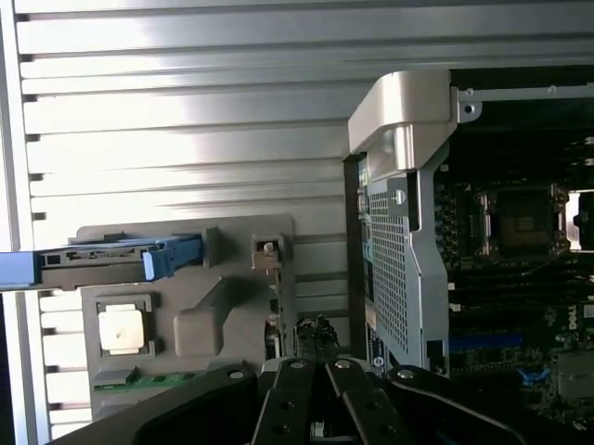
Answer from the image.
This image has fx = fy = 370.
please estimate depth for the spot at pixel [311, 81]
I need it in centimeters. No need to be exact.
about 37 cm

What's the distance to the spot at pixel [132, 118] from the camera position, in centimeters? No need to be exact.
about 37 cm

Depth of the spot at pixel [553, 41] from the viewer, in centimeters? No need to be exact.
about 37 cm

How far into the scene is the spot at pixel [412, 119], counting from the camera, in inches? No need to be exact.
about 8 in

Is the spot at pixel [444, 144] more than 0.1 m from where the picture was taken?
yep

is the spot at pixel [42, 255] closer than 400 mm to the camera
yep

